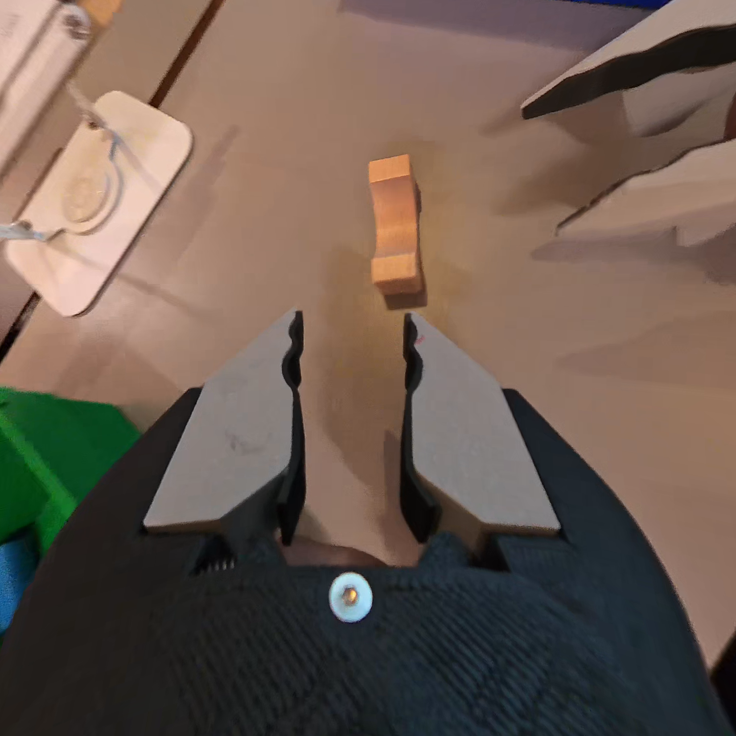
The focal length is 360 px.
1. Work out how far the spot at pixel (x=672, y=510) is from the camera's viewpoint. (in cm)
20.6 centimetres.
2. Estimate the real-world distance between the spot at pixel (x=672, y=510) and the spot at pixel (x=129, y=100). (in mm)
581 millimetres.
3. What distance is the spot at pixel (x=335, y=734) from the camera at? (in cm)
4.1 centimetres.
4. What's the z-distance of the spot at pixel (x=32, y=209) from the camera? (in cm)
38.1 centimetres.
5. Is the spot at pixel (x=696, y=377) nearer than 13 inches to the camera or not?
Yes.
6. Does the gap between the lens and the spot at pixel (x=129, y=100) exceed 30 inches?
No.
